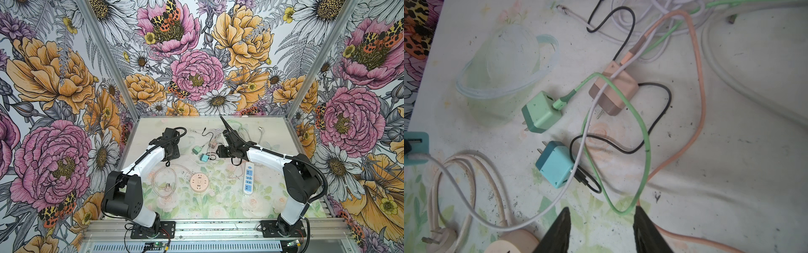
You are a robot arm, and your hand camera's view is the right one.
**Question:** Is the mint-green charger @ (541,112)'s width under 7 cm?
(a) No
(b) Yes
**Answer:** (b) Yes

